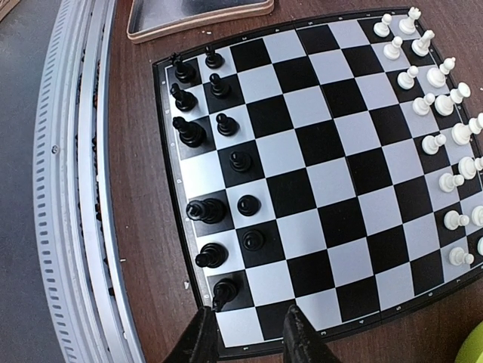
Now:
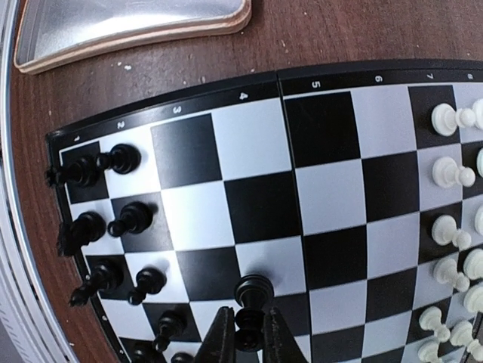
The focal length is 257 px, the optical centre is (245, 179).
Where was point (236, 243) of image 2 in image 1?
[283, 93]
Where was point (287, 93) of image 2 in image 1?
[298, 27]
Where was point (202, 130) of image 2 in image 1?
[258, 45]
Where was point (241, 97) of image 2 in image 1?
[276, 30]
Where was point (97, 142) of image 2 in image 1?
[195, 58]
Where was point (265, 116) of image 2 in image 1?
[289, 37]
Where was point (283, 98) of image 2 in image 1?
[296, 29]
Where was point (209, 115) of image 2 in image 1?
[261, 39]
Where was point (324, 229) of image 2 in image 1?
[331, 81]
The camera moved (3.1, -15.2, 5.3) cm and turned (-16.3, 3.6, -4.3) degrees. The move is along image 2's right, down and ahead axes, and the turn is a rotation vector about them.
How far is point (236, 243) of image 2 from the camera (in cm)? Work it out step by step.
Match in image 1: (283, 93)
Lens distortion: small
With the camera's turn undone = (283, 93) rotated by (16.3, -3.6, 4.3) degrees = (281, 5)
Shift in y = 5 - 243 = -238 px
Pixels from centre = 5 - 179 = -174 px
Depth = (focal length × move down - pixels from centre × move ahead) / shift = (257 × (-15.2) - (-174) × 5.3) / (-238) = (-3906.4 - (-922.2)) / (-238) = -2984.2 / (-238) = 12.5 cm
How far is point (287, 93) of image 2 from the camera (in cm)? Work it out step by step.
Match in image 1: (298, 27)
Lens distortion: too large to triangulate
Estimated depth ≈ 10.9 cm
